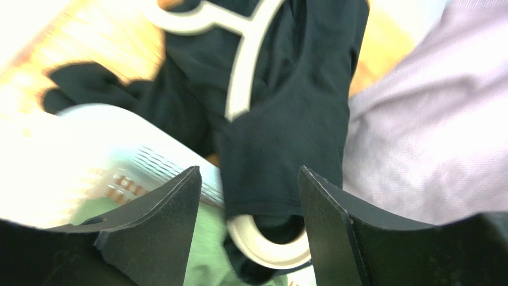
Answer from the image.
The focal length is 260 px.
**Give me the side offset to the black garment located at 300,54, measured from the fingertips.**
49 millimetres to the right.

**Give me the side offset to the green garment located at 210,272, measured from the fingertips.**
32 millimetres to the left.

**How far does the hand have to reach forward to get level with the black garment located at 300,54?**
145 millimetres.

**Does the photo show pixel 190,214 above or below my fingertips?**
Below.

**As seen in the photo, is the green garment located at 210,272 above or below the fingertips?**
Below.

